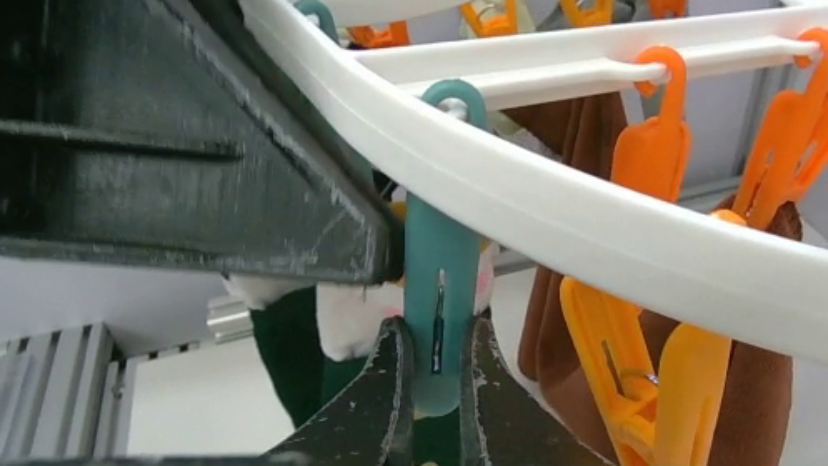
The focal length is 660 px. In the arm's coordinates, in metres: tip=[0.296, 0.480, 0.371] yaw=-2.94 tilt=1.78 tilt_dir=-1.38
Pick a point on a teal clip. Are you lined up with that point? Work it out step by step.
Teal clip: at (435, 282)
Going straight down, the gripper lands at: (443, 335)
Error right in the picture ~ -0.001 m
Error up in the picture ~ -0.010 m, ignoring height (the point only appears above the landing spot because of the viewpoint)
Picture right, in the arm's axes = (cos(yaw), sin(yaw)) = (cos(-2.94), sin(-2.94)) = (-0.980, -0.200)
Picture up, in the arm's axes = (-sin(yaw), cos(yaw)) = (0.200, -0.980)
Move = error right * picture right + error up * picture up = -0.001 * (-0.980, -0.200) + (-0.010) * (0.200, -0.980) = (-0.001, 0.010) m
New position = tip + move = (0.296, 0.480) + (-0.001, 0.010) = (0.295, 0.490) m
Distance to move = sqrt((-0.001)**2 + 0.010**2) = 0.010 m
Lined up (within 0.02 m)? 0.010 < 0.02, so yes
